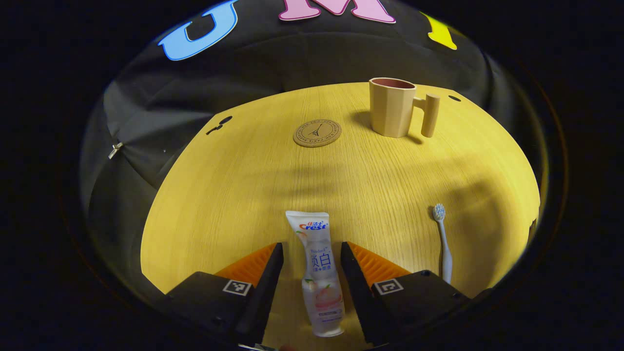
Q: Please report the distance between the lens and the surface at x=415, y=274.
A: 6.5 cm.
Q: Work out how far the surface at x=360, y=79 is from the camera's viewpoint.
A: 41.7 cm.
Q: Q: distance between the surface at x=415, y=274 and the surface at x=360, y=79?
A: 59.3 cm.
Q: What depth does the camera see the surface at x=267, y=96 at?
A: 49.7 cm.
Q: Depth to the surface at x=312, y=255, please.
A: 13.2 cm.
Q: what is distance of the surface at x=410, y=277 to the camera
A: 6.4 cm.
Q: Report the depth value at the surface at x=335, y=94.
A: 40.1 cm.
